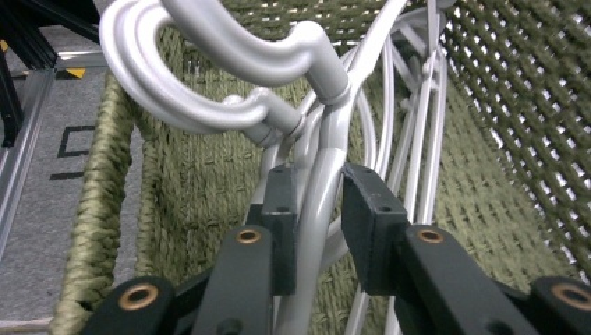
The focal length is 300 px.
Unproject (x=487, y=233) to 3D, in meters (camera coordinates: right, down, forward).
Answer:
(0.136, 0.047, 0.214)

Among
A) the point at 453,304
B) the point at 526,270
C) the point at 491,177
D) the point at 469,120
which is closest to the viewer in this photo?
the point at 453,304

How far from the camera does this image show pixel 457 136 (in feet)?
0.843

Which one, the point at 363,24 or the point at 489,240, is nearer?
the point at 489,240

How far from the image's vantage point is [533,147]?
0.222 meters

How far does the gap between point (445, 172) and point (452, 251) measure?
0.635 feet

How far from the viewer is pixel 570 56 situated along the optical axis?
0.620 feet

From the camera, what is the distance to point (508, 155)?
0.807 feet

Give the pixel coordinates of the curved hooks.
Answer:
(211, 42)

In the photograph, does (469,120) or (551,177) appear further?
(469,120)

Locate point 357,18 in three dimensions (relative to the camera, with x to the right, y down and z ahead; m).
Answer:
(0.055, -0.133, 0.269)

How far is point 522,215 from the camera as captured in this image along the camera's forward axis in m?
0.222

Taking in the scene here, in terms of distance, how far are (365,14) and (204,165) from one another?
19.2 cm

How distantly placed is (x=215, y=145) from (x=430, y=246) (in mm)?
205

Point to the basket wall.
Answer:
[89,231]

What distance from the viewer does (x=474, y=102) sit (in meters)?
0.275

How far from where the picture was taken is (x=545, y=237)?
0.701 ft

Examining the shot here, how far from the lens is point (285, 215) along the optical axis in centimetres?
7.5

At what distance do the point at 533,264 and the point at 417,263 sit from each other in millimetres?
202
